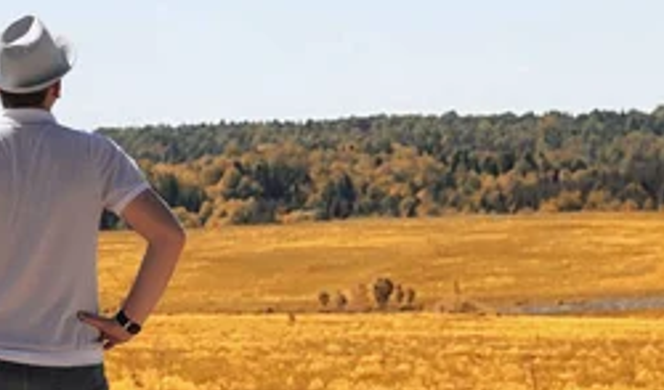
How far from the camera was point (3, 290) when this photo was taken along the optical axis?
534cm

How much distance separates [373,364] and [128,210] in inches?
1370

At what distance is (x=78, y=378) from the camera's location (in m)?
5.32

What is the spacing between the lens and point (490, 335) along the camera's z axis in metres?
55.5

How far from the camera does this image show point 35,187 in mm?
5342

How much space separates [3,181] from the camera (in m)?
5.34

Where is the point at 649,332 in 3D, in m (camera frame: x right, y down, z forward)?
(10.18, 4.42, 57.13)

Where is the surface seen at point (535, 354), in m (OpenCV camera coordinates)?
(5.03, 3.94, 44.14)

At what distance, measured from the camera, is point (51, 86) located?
546 centimetres

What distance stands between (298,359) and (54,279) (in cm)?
3730

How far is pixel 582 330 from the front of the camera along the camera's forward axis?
59487mm

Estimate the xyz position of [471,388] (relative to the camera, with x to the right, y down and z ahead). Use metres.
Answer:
(2.46, 3.43, 31.53)

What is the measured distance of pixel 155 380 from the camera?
3403 cm

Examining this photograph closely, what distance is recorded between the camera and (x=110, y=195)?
5.34 meters
